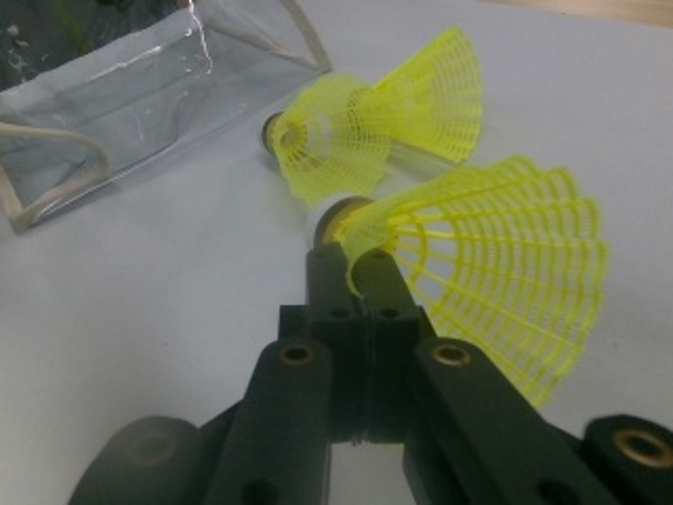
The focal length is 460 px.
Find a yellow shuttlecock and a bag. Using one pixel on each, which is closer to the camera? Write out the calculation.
Yellow shuttlecock: at (333, 131), depth: about 26.0 cm
Bag: at (194, 53), depth: about 42.9 cm
Compare the depths: 26.0 < 42.9
Closer: yellow shuttlecock
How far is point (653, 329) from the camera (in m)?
0.16
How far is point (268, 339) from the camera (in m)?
0.19
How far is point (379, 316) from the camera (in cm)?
7.9
